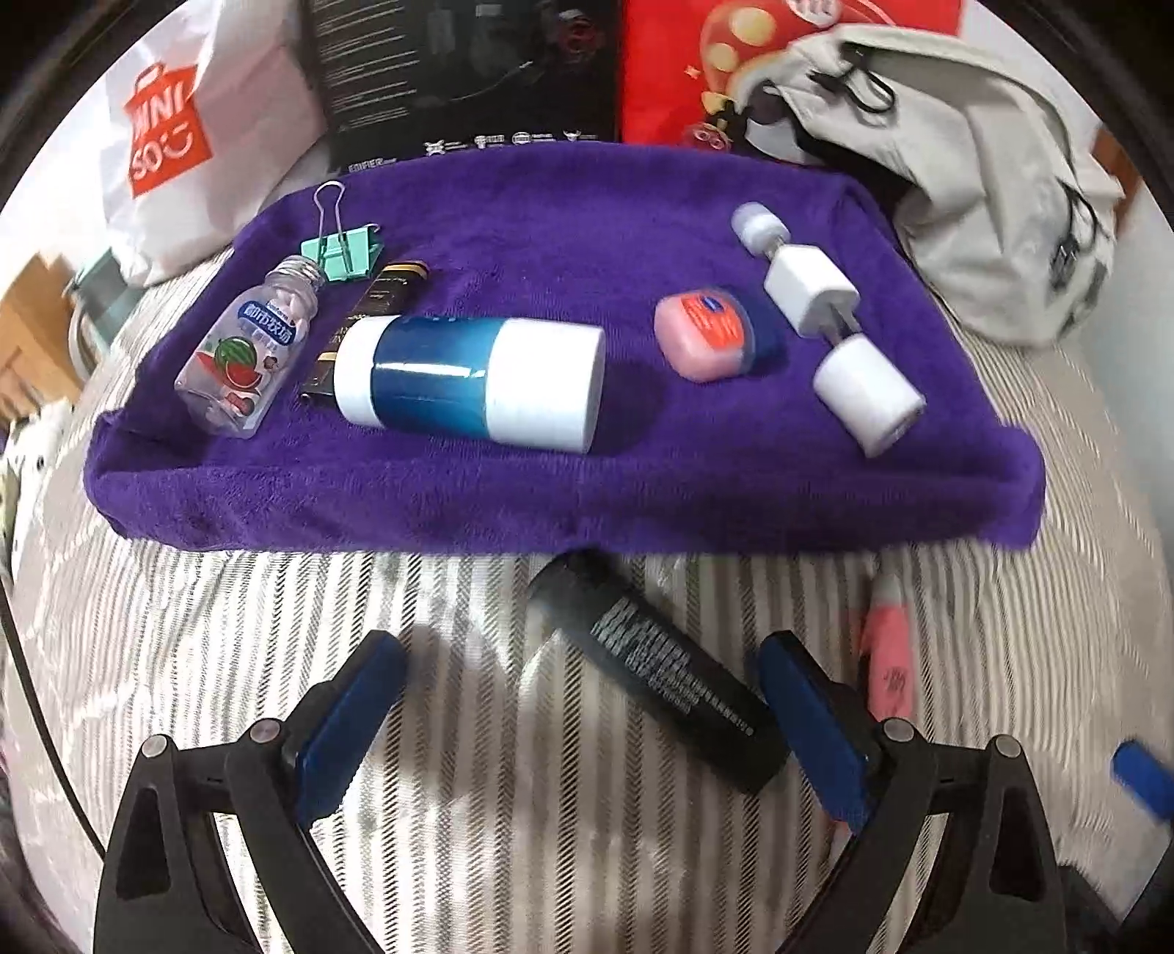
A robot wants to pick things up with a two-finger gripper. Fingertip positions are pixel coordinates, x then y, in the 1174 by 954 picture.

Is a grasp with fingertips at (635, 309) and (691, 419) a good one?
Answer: No

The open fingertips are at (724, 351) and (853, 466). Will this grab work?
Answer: No

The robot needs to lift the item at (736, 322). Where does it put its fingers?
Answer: [[632, 299], [757, 419]]

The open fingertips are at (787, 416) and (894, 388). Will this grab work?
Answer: Yes

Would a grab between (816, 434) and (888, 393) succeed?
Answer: Yes

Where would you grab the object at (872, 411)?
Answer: [[801, 360], [895, 478]]

